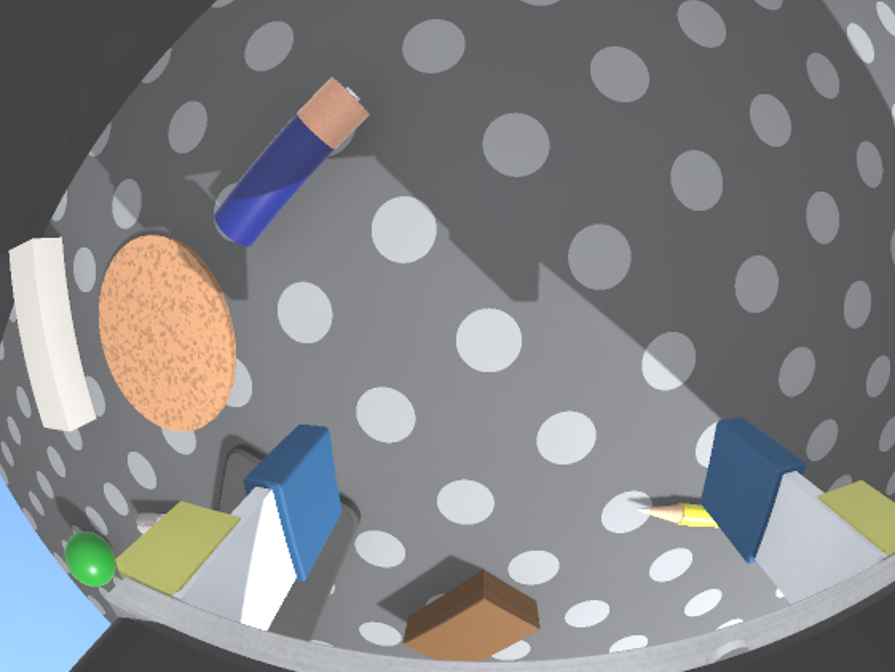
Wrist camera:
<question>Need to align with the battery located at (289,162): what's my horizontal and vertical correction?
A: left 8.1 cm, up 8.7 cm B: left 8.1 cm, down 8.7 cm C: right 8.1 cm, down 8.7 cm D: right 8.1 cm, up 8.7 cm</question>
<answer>A</answer>
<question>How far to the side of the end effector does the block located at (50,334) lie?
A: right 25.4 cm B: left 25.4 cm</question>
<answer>B</answer>
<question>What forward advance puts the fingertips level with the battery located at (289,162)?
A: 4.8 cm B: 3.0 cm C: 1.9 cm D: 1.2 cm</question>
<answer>A</answer>
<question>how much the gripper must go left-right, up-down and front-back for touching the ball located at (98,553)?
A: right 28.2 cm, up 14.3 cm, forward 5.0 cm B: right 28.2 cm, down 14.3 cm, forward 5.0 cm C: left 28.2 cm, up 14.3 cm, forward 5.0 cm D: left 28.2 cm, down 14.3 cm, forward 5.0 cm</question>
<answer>D</answer>
